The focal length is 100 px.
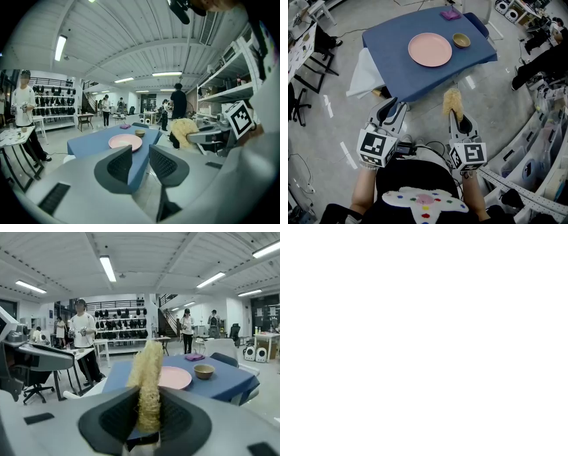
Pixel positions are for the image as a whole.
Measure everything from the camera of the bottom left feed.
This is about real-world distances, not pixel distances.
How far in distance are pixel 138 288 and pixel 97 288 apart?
1.677 metres

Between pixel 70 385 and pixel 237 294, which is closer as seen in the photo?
pixel 70 385

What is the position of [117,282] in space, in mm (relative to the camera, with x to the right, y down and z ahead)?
(-875, -2252, 3329)

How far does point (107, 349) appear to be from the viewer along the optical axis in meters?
2.759

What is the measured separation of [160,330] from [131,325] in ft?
6.150

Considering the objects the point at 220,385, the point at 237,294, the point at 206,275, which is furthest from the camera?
the point at 237,294

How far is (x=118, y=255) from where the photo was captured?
6.129 feet

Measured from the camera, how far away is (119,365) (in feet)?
2.441

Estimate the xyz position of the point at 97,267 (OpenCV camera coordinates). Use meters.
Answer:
(-1.176, -2.017, 2.206)

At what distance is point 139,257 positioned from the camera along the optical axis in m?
1.985

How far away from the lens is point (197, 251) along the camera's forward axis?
1532mm

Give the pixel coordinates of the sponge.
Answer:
[148, 376]

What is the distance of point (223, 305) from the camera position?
10.635 ft

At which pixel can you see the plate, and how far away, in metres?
(174, 377), 0.496 metres

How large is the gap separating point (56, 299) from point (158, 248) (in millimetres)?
4768

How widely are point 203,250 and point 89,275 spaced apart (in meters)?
3.146

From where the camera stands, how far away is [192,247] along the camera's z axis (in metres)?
1.416

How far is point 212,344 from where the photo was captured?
0.942m

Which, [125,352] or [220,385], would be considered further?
[125,352]
